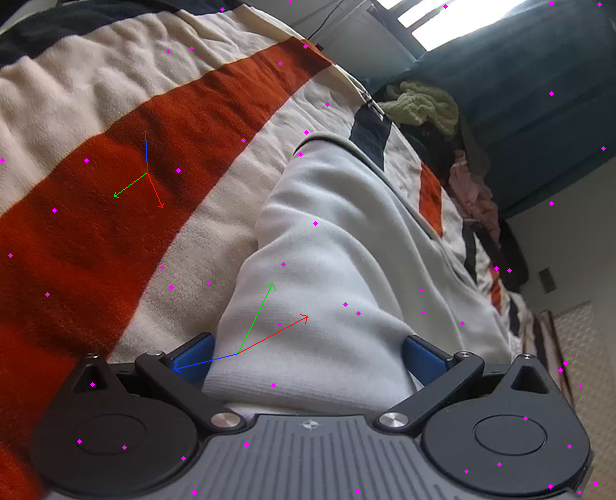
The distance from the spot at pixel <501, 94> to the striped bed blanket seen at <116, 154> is 1.923 m.
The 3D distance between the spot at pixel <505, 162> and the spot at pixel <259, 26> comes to 1.876 m.
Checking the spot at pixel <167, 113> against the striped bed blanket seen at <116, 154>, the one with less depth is the striped bed blanket seen at <116, 154>.
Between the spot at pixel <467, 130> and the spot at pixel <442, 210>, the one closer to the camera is the spot at pixel <442, 210>.
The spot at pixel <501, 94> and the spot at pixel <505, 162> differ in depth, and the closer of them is the spot at pixel <501, 94>.
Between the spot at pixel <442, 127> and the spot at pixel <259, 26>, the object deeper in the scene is the spot at pixel <442, 127>.
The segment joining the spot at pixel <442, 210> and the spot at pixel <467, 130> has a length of 1.126 m.
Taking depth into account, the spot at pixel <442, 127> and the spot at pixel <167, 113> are 1.437 m apart.
